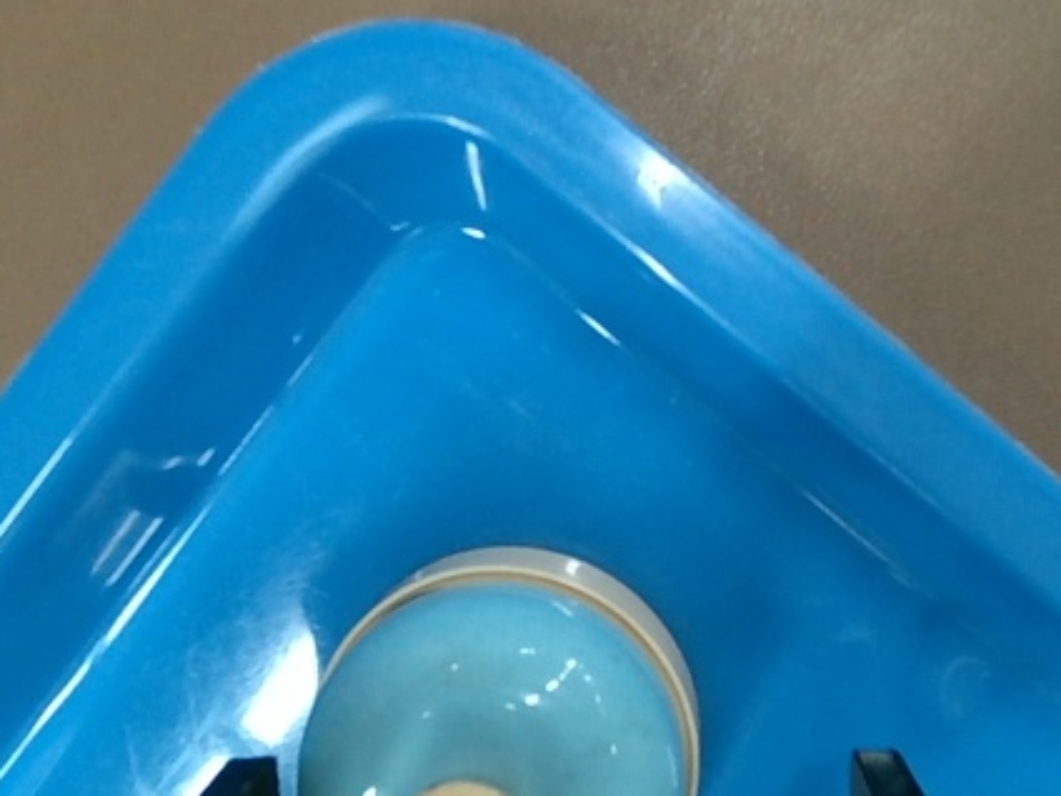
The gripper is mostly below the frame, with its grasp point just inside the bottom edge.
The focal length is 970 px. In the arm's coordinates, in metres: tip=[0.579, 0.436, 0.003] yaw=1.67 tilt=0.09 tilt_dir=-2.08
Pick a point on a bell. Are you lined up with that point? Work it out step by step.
Bell: pixel (496, 782)
Going straight down, the gripper lands at: (564, 772)
Error right in the image ~ -0.005 m
Error up in the image ~ 0.012 m
Image right, in the arm's axes = (cos(yaw), sin(yaw)) = (cos(1.67), sin(1.67)) = (-0.099, 0.995)
Image up, in the arm's axes = (-sin(yaw), cos(yaw)) = (-0.995, -0.099)
Move = error right * image right + error up * image up = -0.005 * (-0.099, 0.995) + 0.012 * (-0.995, -0.099) = (-0.011, -0.006) m
Goal = tip + move = (0.579, 0.436) + (-0.011, -0.006) = (0.568, 0.430) m
Length of the move = sqrt((-0.011)**2 + (-0.006)**2) = 0.013 m
Lined up (within 0.02 m)? 0.013 < 0.02, so yes
